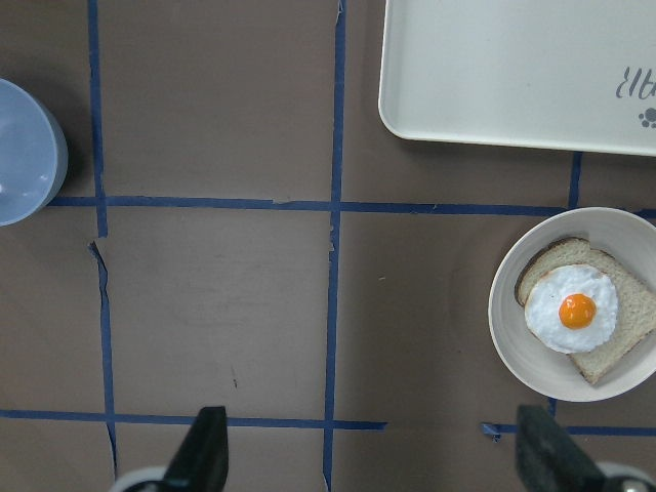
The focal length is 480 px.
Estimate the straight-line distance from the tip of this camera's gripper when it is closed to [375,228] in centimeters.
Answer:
33.8

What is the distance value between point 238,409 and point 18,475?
0.863 feet

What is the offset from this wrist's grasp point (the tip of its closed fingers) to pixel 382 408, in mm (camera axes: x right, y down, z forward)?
(44, 117, 356)

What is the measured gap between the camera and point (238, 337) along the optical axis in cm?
50.5

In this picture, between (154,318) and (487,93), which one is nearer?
(487,93)

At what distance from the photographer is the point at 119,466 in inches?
20.81

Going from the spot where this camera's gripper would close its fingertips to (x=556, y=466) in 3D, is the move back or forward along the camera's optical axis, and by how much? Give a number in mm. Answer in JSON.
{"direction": "back", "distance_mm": 41}

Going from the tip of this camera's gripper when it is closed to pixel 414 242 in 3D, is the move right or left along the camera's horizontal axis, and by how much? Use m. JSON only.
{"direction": "right", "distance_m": 0.074}

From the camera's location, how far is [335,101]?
18.45 inches

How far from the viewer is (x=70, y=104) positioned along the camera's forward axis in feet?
1.545

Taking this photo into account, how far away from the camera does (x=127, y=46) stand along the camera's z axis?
0.462 metres

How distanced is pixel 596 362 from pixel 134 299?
0.481 m

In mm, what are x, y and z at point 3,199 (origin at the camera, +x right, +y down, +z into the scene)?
(-325, -48, 470)

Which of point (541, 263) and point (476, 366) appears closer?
point (541, 263)

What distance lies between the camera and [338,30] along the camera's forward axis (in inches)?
18.05

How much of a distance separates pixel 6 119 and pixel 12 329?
0.717 ft

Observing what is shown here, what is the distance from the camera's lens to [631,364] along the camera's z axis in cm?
49.1

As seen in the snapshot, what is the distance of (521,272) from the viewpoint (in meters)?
0.483

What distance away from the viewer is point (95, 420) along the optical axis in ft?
1.708

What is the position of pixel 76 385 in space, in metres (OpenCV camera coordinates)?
(-0.276, 0.150, 0.515)

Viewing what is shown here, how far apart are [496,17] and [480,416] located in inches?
16.08

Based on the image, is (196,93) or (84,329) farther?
(84,329)

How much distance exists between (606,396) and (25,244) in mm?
621

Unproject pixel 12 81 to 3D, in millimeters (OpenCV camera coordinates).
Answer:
(-315, -165, 468)

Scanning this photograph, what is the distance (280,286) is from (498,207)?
0.781ft
